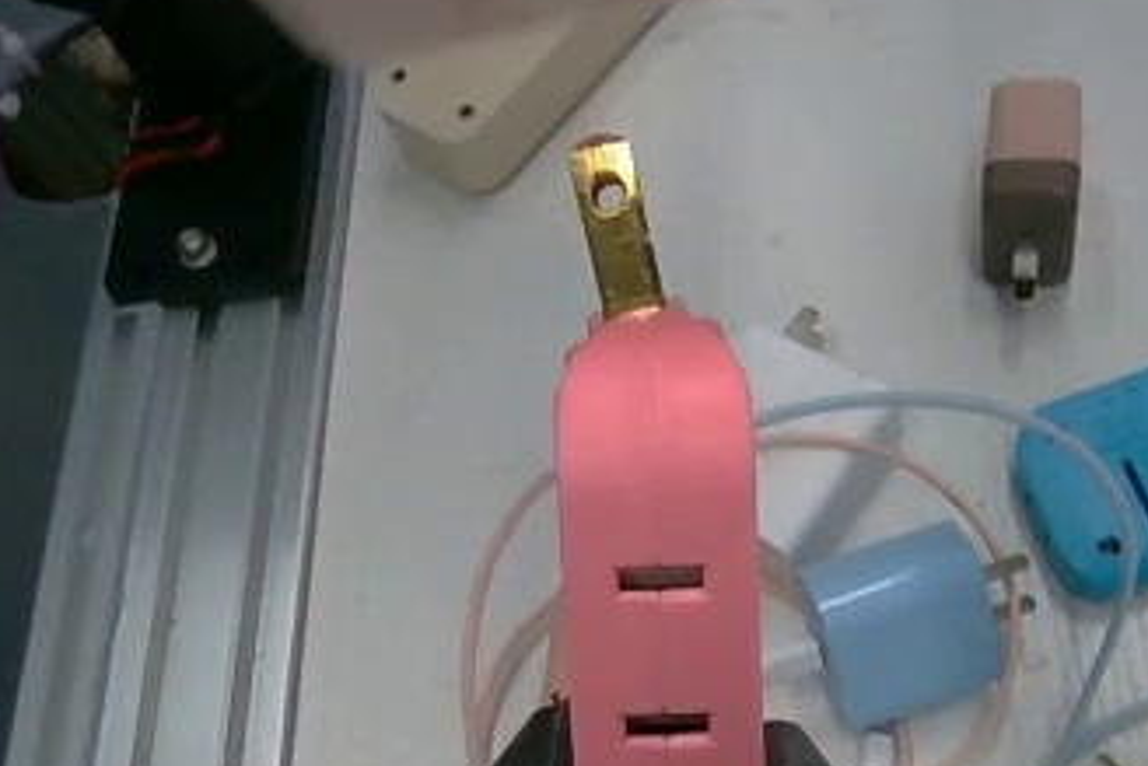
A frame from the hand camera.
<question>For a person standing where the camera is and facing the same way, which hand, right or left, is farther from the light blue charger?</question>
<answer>left</answer>
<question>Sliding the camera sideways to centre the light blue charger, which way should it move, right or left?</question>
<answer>right</answer>
